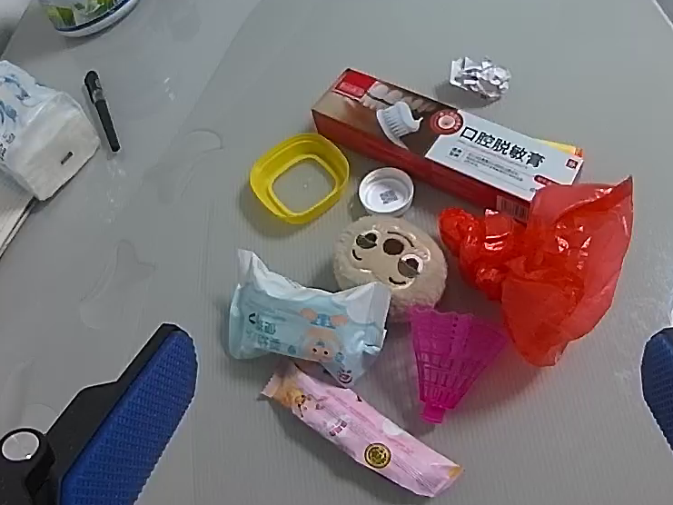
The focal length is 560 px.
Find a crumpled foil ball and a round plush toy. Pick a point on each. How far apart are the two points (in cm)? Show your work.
Crumpled foil ball: pixel (479, 74), depth ≈ 46.4 cm
Round plush toy: pixel (389, 261), depth ≈ 34.6 cm
Gap across the image ≈ 15.5 cm
Depth gap = 46.4 - 34.6 = 11.8 cm
Total distance = √(gap across the image² + depth gap²) = √(15.5² + 11.8²) = 19.5 cm
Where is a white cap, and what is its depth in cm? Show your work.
Location: (385, 193)
Opposite edges: (357, 189), (413, 192)
Size in the image = √((413 - 357)² + (192 - 189)²) = 56 px
Real size ≈ 4.3 cm
Distance from the camera = focal length · real size / size in the image = 560 · 4.3 / 56 = 43.0 cm
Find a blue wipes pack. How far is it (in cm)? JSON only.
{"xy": [301, 319], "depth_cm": 31.7}
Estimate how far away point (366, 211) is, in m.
0.417
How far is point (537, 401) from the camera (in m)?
0.325
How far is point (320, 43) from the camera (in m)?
0.538
